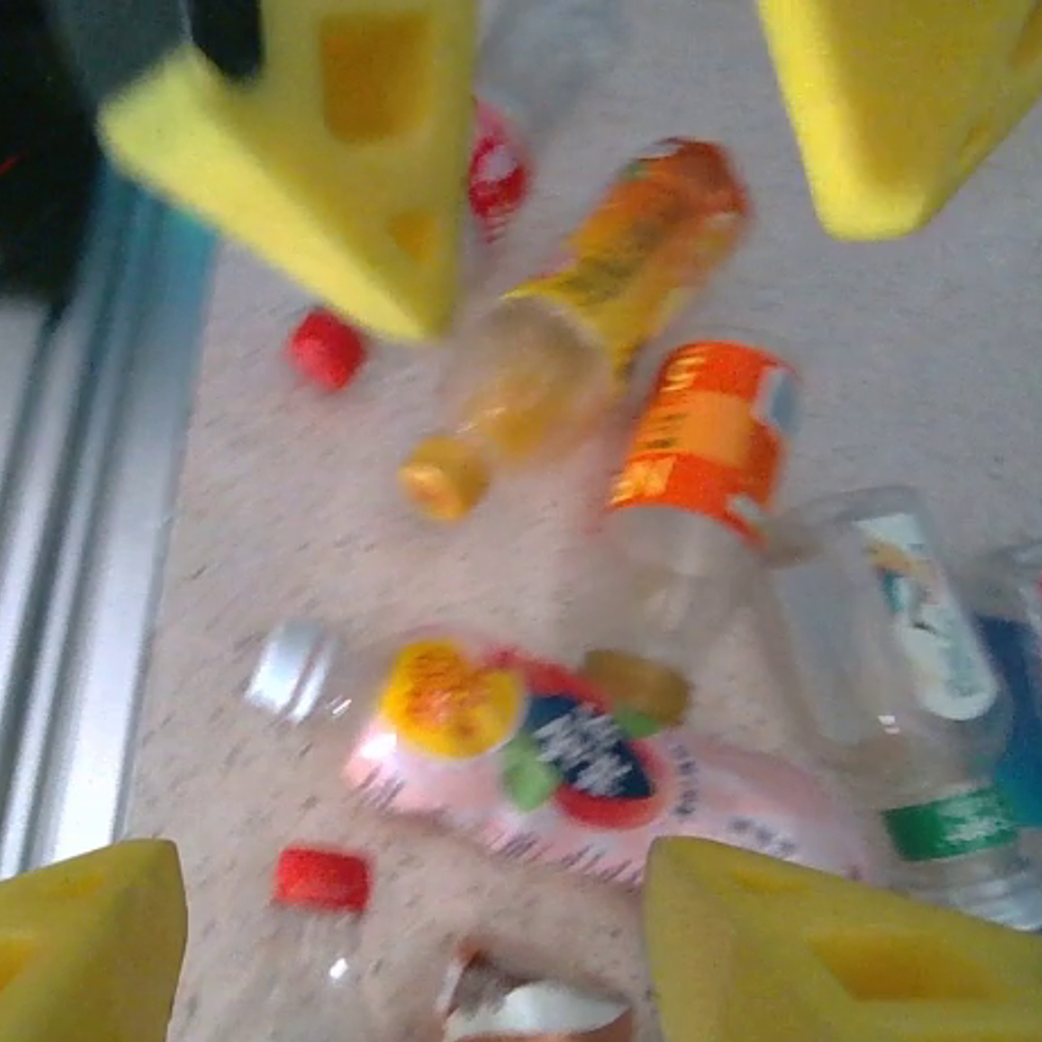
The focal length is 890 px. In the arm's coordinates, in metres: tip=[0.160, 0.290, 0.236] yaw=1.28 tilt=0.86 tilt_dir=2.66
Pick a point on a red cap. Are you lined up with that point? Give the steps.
Red cap: at (318, 877)
Spot straight below the gripper: (284, 899)
Gap right in the image ≈ 0.010 m
Gap up in the image ≈ 0.006 m
Image right, in the arm's axes = (cos(yaw), sin(yaw)) = (cos(1.28), sin(1.28)) = (0.287, 0.958)
Image up, in the arm's axes = (-sin(yaw), cos(yaw)) = (-0.958, 0.287)
Move = gap right × image right + gap up × image up = 0.010 × (0.287, 0.958) + 0.006 × (-0.958, 0.287) = (-0.003, 0.011) m
Goal = tip + move = (0.160, 0.290) + (-0.003, 0.011) = (0.157, 0.301) m
Length of the move = √((-0.003)² + 0.011²) = 0.011 m
Lined up (within 0.02 m)? 0.011 < 0.02, so yes
